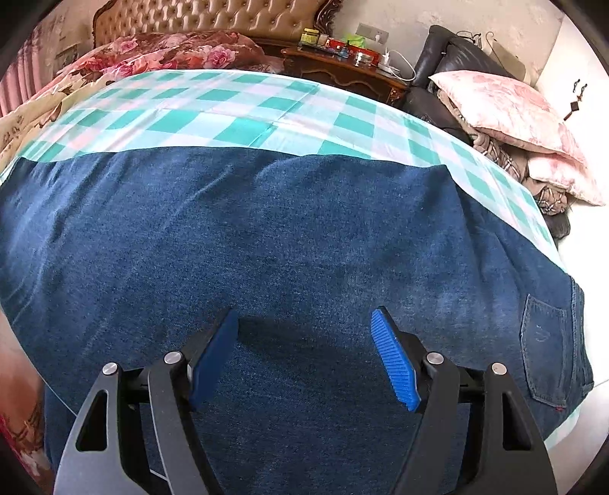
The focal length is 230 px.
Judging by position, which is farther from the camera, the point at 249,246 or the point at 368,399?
the point at 249,246

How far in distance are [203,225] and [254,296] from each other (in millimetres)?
61

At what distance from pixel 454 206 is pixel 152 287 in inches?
10.18

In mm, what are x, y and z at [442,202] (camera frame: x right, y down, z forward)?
(128, -47, 192)

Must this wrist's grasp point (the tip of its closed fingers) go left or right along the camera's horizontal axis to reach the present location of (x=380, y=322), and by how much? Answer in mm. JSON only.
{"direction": "right", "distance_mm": 35}

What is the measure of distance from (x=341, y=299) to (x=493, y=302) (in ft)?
0.475

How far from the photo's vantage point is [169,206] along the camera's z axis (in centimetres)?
14.9

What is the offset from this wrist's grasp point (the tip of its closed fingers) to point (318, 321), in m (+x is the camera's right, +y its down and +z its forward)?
(0.006, 0.003, 0.000)

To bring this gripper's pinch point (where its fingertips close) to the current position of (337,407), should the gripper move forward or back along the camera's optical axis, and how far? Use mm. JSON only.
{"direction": "back", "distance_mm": 23}

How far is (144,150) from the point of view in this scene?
170 millimetres

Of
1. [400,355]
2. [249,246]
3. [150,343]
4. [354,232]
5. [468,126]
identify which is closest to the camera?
[400,355]

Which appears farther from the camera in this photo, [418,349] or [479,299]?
[479,299]

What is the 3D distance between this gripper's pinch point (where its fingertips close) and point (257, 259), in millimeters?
46

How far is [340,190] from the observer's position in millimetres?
182

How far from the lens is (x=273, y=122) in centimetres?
25.9

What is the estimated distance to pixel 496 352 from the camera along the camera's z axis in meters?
0.131

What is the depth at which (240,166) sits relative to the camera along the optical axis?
17.7 centimetres

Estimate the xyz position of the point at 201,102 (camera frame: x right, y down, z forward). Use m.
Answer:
(-0.161, -0.229, 0.277)

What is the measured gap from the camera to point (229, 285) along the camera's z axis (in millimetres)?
130

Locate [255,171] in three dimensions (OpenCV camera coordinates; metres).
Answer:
(-0.041, -0.065, 0.178)

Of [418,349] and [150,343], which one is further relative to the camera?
[150,343]

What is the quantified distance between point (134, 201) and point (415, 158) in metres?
0.326

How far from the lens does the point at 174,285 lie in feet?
0.416

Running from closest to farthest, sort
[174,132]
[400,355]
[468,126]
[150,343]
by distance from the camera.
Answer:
[400,355], [150,343], [174,132], [468,126]

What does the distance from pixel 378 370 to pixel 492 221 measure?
22.2cm

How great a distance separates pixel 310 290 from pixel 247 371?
0.194 ft

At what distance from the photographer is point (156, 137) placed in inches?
8.36
